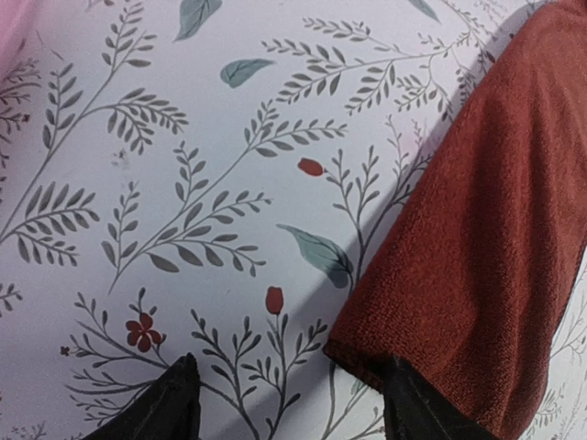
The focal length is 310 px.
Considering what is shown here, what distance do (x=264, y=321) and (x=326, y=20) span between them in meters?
0.135

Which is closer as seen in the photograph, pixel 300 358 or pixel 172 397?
pixel 172 397

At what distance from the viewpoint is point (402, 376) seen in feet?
0.255

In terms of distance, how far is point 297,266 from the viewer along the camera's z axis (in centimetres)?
11.0

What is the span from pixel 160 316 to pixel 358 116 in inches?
4.25

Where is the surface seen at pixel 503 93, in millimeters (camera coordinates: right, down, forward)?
(113, -65, 131)

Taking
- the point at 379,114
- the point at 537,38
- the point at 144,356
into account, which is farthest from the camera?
the point at 537,38

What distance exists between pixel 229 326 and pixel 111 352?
44mm

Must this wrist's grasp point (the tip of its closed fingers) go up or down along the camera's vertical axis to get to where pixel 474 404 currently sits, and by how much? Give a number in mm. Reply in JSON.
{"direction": "down", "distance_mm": 31}

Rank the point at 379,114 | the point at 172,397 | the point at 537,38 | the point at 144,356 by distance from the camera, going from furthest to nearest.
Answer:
1. the point at 537,38
2. the point at 379,114
3. the point at 144,356
4. the point at 172,397

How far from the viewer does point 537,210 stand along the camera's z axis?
13.3cm

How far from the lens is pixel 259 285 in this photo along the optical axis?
0.105m

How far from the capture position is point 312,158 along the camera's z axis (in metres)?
0.117

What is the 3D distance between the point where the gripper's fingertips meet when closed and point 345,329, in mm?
23

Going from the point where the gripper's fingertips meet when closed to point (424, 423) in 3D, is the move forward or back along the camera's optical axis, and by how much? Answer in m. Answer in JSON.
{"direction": "back", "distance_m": 0.034}

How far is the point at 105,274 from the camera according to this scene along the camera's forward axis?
0.094 meters

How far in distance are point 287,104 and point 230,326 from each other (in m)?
0.085

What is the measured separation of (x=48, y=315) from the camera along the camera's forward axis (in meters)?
0.086

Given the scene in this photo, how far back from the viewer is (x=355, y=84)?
0.415 ft

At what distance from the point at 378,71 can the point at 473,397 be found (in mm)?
153

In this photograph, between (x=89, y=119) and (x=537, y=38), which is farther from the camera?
(x=537, y=38)

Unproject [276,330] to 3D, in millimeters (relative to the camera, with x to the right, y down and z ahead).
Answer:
(-5, 40, 104)

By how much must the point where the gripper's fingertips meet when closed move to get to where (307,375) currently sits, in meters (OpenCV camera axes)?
(0.006, 0.007, 0.011)

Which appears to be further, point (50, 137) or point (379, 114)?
point (379, 114)

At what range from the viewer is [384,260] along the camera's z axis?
4.17 inches

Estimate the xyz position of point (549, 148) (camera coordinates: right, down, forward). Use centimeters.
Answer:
(15.5, -4.0, 14.0)

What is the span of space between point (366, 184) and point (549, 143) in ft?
0.434
